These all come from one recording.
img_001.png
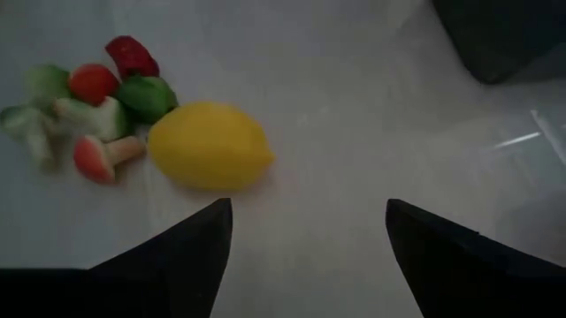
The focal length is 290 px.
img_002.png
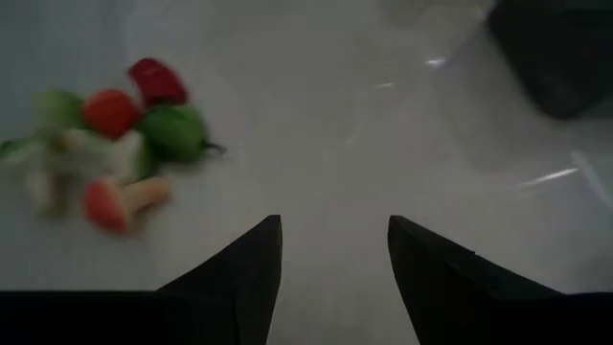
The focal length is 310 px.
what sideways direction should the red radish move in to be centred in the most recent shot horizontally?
right

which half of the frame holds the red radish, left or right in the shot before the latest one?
left

